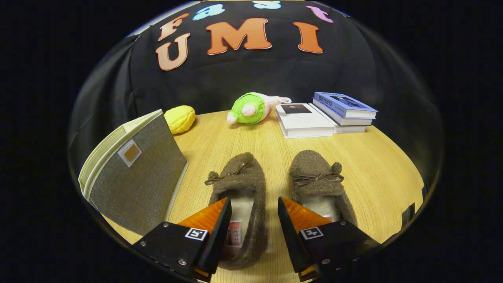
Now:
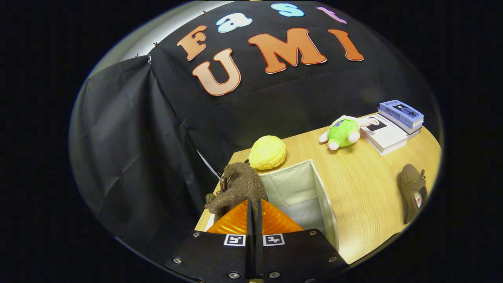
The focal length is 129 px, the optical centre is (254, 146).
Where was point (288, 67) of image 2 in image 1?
[229, 50]
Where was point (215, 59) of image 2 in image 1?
[175, 40]
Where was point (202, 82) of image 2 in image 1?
[159, 59]
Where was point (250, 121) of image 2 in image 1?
[184, 96]
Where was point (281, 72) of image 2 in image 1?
[221, 53]
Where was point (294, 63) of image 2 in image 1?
[236, 47]
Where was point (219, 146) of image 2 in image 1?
hidden
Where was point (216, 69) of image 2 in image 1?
[172, 49]
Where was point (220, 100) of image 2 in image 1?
[168, 74]
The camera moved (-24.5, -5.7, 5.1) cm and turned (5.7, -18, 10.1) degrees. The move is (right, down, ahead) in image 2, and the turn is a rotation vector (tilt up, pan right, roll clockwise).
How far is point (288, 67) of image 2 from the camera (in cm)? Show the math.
In image 1: (229, 50)
Lens distortion: too large to triangulate
Depth by eye ≈ 54.9 cm
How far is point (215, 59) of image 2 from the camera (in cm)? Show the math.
In image 1: (175, 40)
Lens distortion: too large to triangulate
Depth by eye ≈ 57.6 cm
